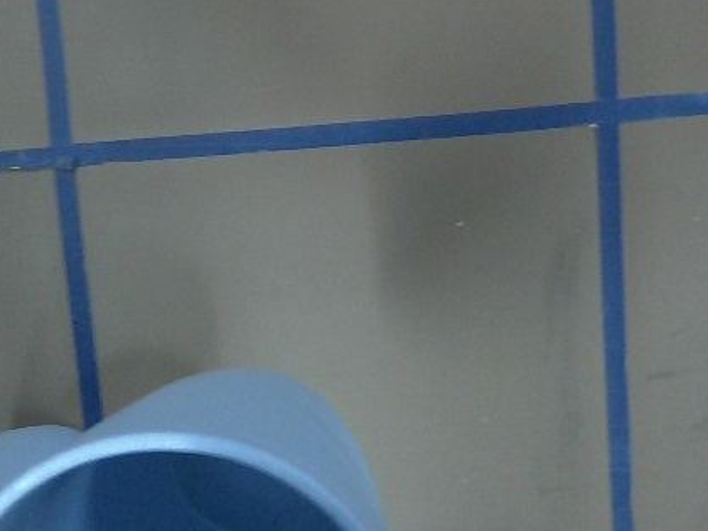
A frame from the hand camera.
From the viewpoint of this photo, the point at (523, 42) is 342 mm away.
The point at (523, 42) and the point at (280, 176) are 120 mm apart.
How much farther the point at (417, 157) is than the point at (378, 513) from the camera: 184 mm.
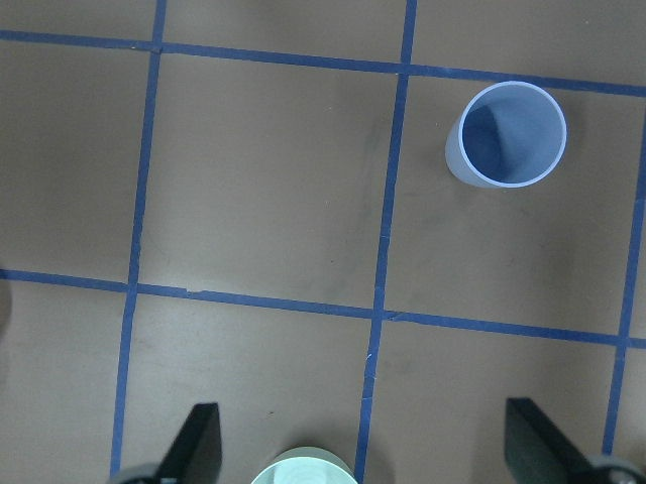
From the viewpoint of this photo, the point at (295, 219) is 456 mm away.
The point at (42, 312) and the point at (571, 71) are 570 mm apart.
